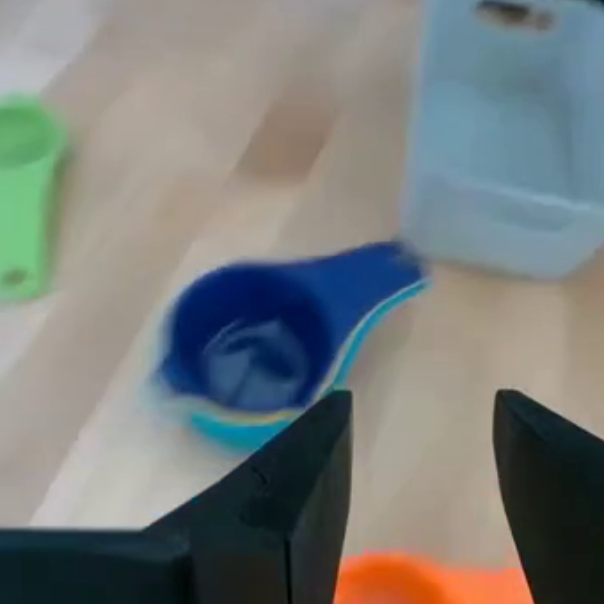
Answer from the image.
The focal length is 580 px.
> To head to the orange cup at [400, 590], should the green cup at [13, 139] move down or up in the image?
down
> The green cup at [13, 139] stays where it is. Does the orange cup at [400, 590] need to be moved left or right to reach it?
left
